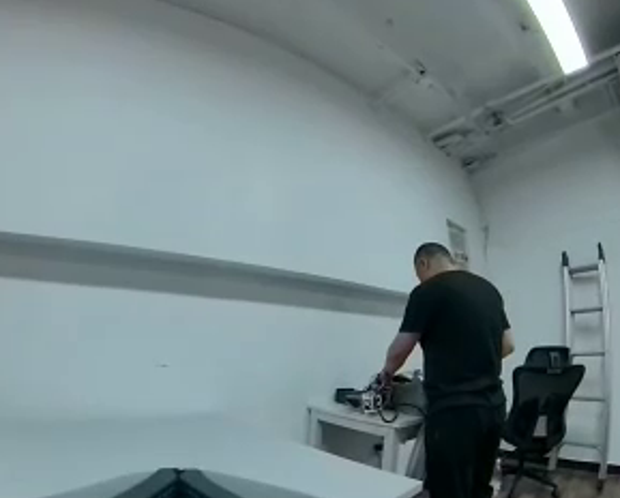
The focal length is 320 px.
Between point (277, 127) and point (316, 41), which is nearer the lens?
Point (277, 127)
